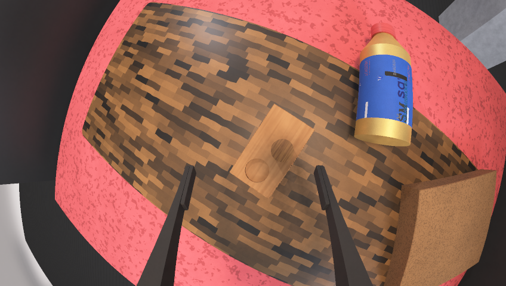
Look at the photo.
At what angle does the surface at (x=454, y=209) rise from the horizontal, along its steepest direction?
~0 degrees
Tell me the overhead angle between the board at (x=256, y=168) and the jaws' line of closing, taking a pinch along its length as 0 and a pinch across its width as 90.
~56 degrees
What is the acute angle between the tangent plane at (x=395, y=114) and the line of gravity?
~81 degrees
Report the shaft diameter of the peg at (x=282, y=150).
~0.8 inches
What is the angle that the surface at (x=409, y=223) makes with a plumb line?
~0 degrees
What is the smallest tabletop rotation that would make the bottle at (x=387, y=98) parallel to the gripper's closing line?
~79 degrees
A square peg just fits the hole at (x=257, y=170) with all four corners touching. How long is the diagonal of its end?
~0.9 inches
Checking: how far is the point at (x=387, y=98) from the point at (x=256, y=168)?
~5.4 inches
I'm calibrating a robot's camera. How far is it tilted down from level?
~81 degrees
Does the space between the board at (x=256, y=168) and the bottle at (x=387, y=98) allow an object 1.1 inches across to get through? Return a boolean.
true
